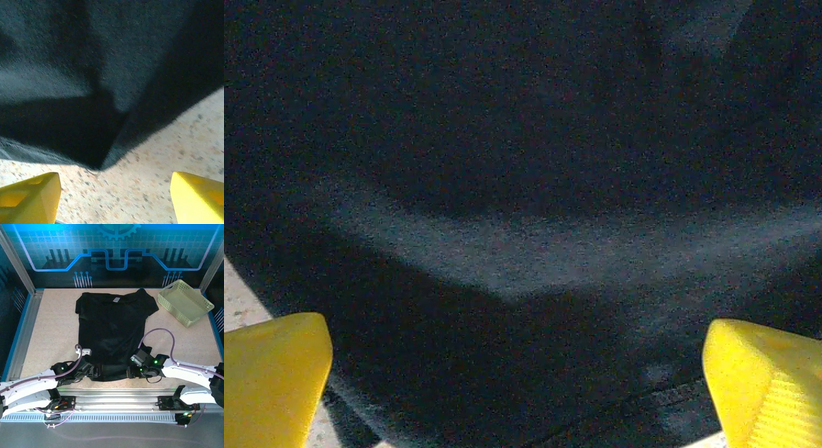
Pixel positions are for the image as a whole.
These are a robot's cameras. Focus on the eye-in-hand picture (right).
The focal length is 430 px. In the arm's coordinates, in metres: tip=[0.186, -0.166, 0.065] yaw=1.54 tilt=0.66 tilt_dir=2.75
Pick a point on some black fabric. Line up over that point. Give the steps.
Black fabric: pixel (510, 140)
Where the gripper would land: (475, 307)
Error right in the image: about 0.012 m
Error up in the image: about 0.058 m
Image right, in the arm's axes = (cos(yaw), sin(yaw)) = (cos(1.54), sin(1.54)) = (0.031, 1.000)
Image up, in the arm's axes = (-sin(yaw), cos(yaw)) = (-1.000, 0.031)
Move = error right * image right + error up * image up = 0.012 * (0.031, 1.000) + 0.058 * (-1.000, 0.031) = (-0.058, 0.014) m
New position = tip + move = (0.186, -0.166) + (-0.058, 0.014) = (0.128, -0.152) m
Distance to move = sqrt((-0.058)^2 + 0.014^2) = 0.060 m
Lined up already (within 0.02 m)? 0.060 >= 0.02, so no
